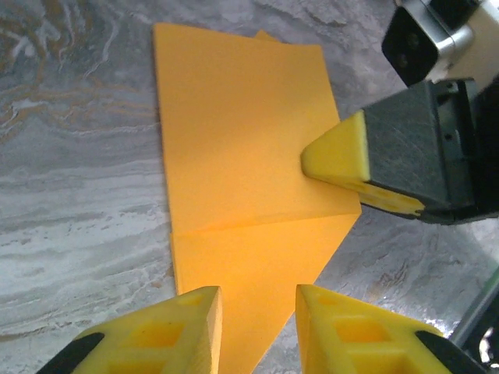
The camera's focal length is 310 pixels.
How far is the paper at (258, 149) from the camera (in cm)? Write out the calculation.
True size ≈ 16.2 cm
Edge pixels: (249, 38), (275, 337)
Size in the image = √((275 - 249)² + (337 - 38)²) = 300 px
Depth = focal length × true size / size in the image = 310 × 16.2 / 300 = 16.7 cm
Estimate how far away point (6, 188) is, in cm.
11.4
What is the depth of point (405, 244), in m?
0.238
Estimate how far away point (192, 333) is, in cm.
6.4
